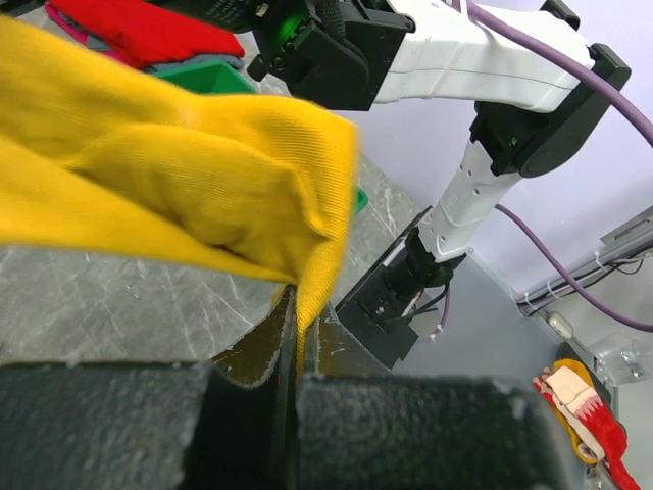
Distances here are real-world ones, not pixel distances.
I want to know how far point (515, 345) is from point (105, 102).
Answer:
about 824 mm
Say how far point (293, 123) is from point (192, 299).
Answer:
about 421 mm
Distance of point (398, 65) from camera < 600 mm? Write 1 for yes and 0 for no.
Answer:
1
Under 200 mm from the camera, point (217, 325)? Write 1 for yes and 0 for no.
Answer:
0
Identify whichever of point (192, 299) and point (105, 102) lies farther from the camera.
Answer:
point (192, 299)
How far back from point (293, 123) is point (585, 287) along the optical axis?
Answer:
about 660 mm
